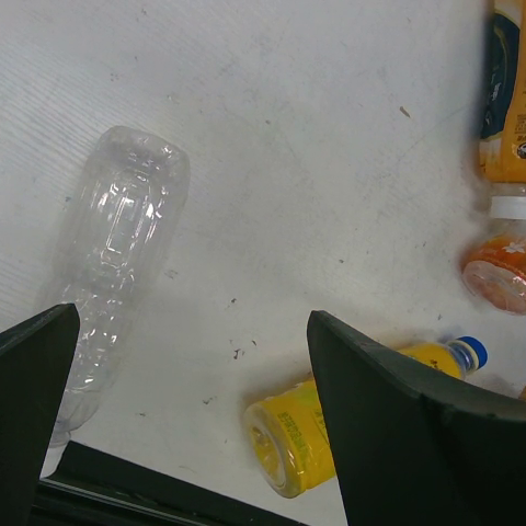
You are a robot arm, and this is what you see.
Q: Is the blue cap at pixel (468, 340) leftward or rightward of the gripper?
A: Right.
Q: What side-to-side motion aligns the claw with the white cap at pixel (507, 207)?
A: 24.9 centimetres right, approximately.
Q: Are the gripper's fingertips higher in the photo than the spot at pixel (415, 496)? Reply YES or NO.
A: YES.
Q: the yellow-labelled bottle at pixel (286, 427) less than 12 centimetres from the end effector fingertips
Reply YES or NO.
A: NO
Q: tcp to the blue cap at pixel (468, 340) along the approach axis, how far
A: Roughly 11.1 centimetres ahead of the tips.
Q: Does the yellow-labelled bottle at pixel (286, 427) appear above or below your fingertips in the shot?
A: In the shot, the yellow-labelled bottle at pixel (286, 427) is below the fingertips.
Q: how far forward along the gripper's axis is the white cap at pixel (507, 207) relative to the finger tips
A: Approx. 18.0 centimetres.
